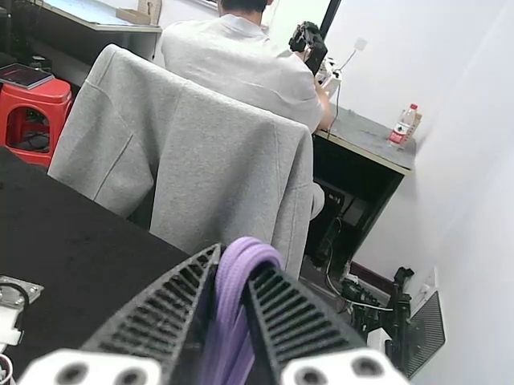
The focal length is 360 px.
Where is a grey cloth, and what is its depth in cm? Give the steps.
Location: (226, 164)
Edges: (70, 115), (309, 215)
Apparent size = √((309 - 70)² + (215 - 115)²) = 259 px
True size ≈ 57.4 cm
Depth = focal length × true size / apparent size = 360 × 57.4 / 259 = 79.8 cm
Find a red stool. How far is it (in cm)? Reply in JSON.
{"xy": [50, 98], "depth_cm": 160.1}
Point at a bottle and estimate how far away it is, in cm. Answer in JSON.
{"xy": [407, 118], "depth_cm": 183.5}
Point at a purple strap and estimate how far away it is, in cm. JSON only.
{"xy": [229, 322], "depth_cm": 11.7}
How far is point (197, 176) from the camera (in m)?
0.786
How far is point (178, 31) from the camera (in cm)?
90.5
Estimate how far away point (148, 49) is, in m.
2.468
